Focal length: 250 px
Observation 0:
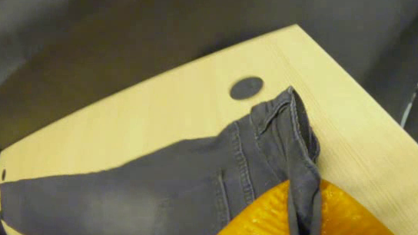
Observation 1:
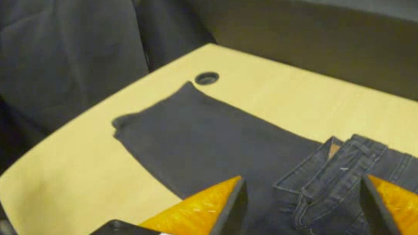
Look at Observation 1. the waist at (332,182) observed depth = 245 millimetres
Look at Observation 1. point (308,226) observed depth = 219 millimetres
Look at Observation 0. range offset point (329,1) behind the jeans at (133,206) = 106 millimetres
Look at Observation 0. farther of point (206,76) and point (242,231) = point (206,76)
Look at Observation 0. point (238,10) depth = 401 millimetres
